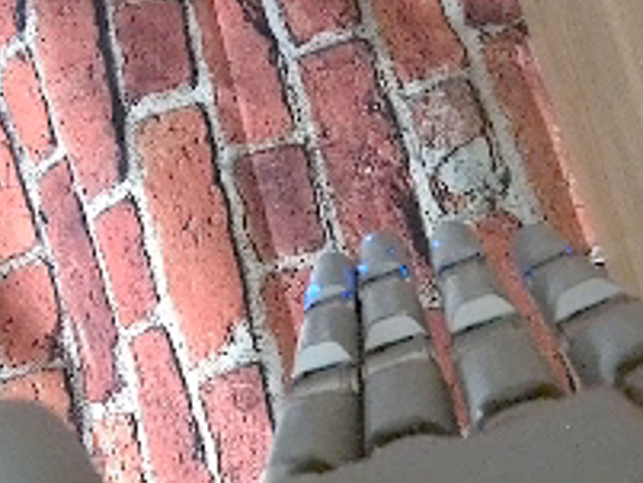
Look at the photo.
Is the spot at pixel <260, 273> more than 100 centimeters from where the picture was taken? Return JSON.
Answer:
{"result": false}
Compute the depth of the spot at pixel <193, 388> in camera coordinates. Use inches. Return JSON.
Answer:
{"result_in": 19.8}
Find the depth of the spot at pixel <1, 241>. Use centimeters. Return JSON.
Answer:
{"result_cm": 63.3}
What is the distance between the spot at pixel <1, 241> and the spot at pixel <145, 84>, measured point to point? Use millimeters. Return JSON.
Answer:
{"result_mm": 202}
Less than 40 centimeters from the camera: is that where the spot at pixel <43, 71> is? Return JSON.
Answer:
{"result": false}
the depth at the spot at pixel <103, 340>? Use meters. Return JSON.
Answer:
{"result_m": 0.567}
